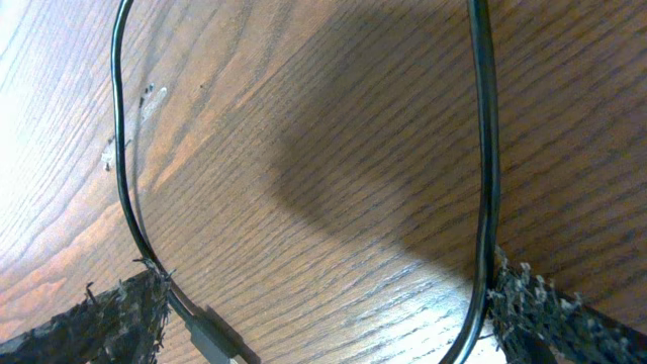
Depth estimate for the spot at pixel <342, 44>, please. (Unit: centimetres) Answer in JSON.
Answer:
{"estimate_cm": 12.2}
